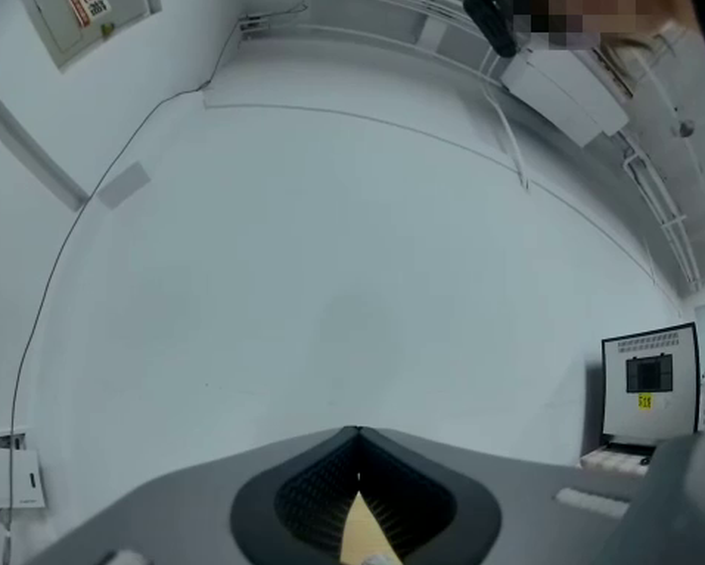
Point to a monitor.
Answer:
(649,382)

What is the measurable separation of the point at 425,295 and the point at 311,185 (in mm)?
514

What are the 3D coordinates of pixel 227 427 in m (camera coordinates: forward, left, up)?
(0.434, 0.313, -0.348)

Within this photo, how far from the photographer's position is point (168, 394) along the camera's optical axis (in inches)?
17.07

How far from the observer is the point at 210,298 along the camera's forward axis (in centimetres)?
54.4

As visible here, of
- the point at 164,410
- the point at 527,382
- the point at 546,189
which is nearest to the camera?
the point at 164,410

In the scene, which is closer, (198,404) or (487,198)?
(198,404)

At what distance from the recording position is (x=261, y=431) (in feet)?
1.457

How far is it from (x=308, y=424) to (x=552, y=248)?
4.077 ft

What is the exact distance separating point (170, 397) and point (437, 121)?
1.567m

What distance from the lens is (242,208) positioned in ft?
2.159

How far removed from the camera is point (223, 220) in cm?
63.4

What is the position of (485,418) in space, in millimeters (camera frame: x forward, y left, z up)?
(534, -410, -400)

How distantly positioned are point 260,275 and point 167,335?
310 mm

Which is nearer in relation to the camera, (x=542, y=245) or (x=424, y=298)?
(x=424, y=298)

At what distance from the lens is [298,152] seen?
776 mm

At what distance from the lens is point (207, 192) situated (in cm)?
66.4

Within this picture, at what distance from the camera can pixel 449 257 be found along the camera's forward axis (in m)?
0.709
